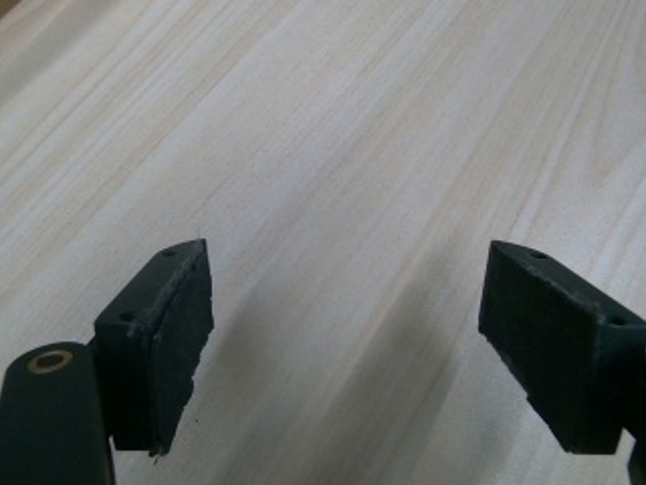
Relative to the camera, pixel (x=87, y=85) sits at a depth of 14.5 centimeters.
Compared with pixel (x=295, y=403), pixel (x=420, y=108) is farther from the lens by 3.3 centimeters.
The distance separating pixel (x=295, y=403) and pixel (x=614, y=37) is roughly 16.8 centimeters.
Measured from the camera, pixel (x=99, y=29) is 15.3 centimeters away.
For pixel (x=614, y=37) versus pixel (x=457, y=209), the deeper object is pixel (x=614, y=37).
